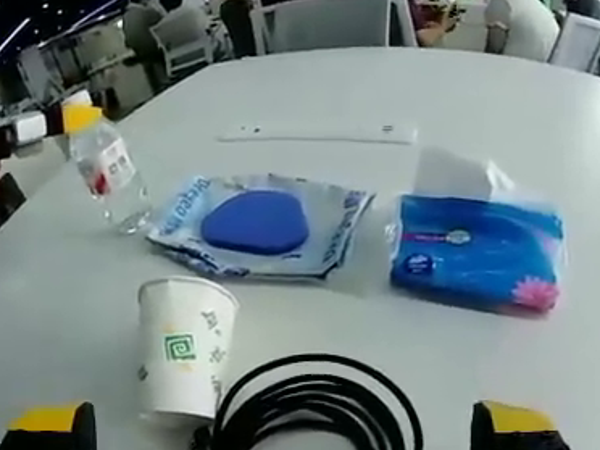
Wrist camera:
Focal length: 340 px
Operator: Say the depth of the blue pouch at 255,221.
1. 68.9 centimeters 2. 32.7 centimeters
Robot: 2
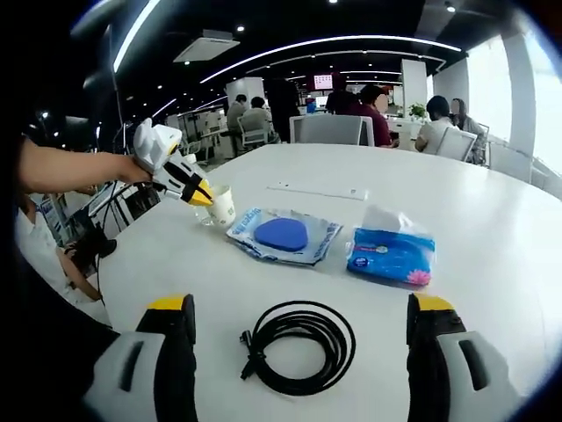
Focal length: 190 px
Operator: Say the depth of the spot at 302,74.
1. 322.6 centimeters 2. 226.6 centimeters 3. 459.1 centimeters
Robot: 3
